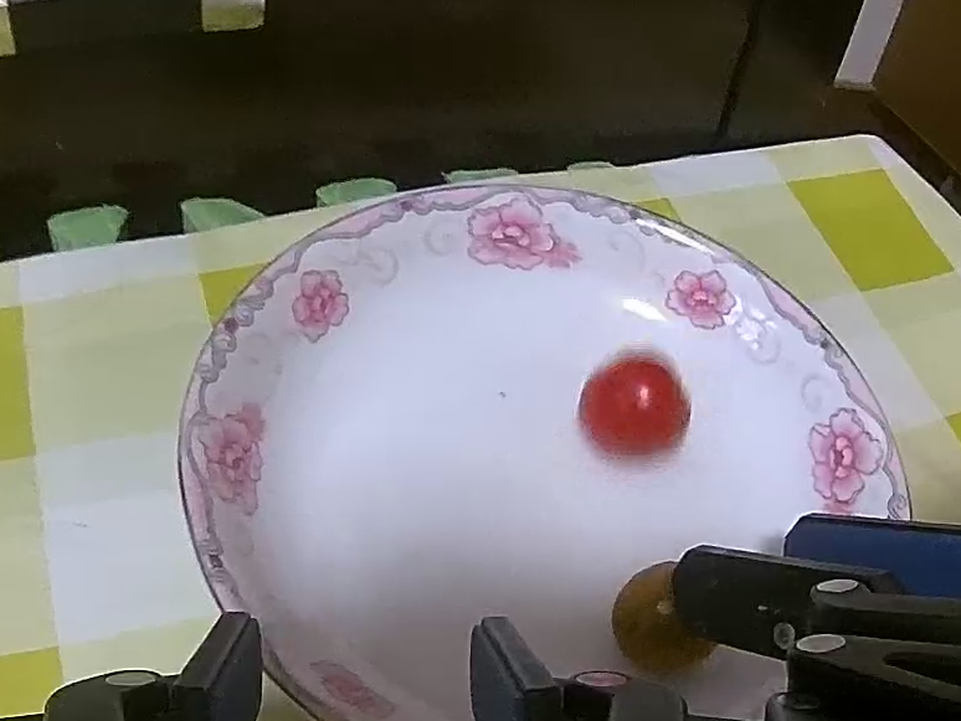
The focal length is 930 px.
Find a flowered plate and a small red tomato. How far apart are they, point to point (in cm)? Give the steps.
Flowered plate: at (390, 473), depth ≈ 23.9 cm
Small red tomato: at (632, 400), depth ≈ 24.1 cm
Offset across the image ≈ 6.7 cm
Depth offset = 24.1 − 23.9 = 0.2 cm
Distance = √(offset across the image² + depth offset²) = √(6.7² + 0.2²) = 6.7 cm
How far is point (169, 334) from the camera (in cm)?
26.9
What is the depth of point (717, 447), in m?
0.25
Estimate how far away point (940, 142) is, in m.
0.74
